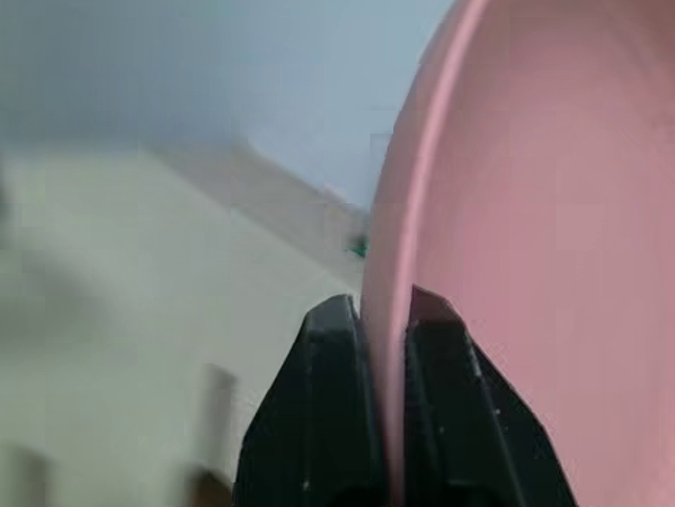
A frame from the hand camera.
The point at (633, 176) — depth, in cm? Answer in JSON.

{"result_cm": 18}

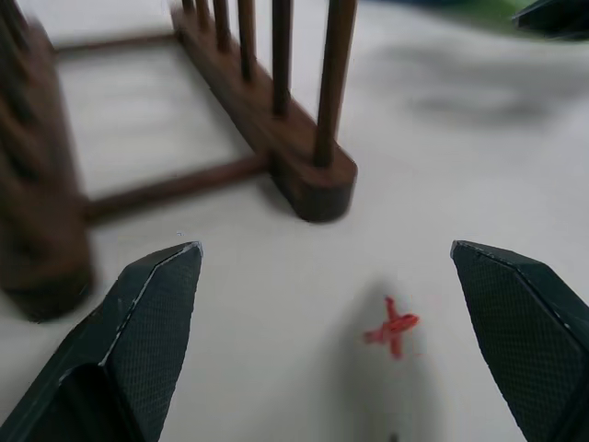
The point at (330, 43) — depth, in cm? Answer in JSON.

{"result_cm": 12}

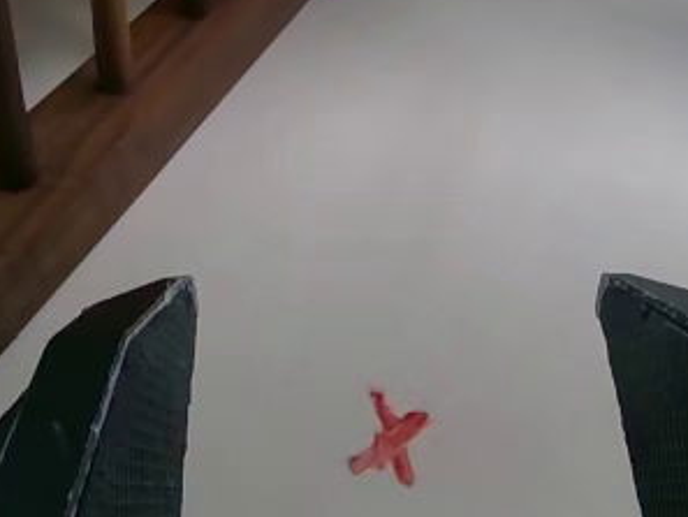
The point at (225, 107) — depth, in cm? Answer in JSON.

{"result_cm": 24}

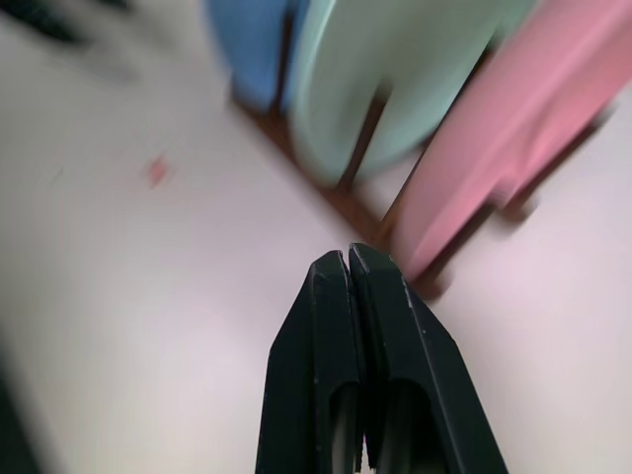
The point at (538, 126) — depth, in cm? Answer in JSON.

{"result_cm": 13}

